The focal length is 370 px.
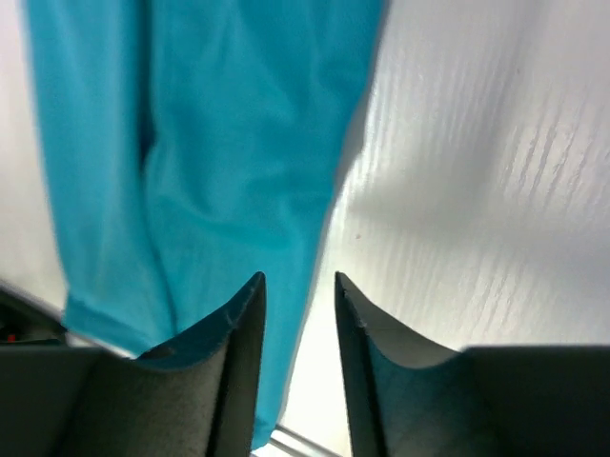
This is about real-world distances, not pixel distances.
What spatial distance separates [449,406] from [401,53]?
0.461 ft

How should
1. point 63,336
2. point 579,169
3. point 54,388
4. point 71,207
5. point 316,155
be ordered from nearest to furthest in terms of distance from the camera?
point 54,388
point 579,169
point 316,155
point 71,207
point 63,336

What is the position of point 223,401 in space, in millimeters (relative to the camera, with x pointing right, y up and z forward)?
(-14, -31, 67)

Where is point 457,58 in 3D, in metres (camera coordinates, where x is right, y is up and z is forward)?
(0.057, 0.064, 0.138)

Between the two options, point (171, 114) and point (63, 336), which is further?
point (63, 336)

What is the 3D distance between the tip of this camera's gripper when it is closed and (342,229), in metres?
0.046

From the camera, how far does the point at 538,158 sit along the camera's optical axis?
0.138 meters

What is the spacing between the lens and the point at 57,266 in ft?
1.030

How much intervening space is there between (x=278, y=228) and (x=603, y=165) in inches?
5.43

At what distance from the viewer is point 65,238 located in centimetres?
28.6

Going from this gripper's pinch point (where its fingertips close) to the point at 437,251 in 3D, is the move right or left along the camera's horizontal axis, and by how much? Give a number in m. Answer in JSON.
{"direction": "right", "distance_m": 0.062}

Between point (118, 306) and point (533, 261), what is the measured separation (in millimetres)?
269

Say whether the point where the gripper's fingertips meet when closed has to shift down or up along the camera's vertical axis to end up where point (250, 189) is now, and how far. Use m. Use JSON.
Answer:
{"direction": "up", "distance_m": 0.041}

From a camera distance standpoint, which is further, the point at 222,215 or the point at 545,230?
the point at 222,215

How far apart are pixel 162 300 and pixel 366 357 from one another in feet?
0.683

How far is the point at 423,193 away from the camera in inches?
6.33

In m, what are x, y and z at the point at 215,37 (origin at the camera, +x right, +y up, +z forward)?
(-0.040, 0.089, 0.171)

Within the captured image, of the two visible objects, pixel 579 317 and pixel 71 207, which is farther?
pixel 71 207

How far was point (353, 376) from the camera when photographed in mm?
84

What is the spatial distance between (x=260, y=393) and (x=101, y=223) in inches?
6.26

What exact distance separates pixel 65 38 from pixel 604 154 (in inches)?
10.59

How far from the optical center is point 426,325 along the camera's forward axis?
0.183 meters

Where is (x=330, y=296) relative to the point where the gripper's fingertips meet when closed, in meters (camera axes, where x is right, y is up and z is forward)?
(0.016, -0.016, 0.053)

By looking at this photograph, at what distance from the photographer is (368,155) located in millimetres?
165

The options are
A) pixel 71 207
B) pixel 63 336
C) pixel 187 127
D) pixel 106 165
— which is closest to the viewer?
pixel 187 127

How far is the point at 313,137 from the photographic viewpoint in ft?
0.556

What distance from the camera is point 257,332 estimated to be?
0.111 meters
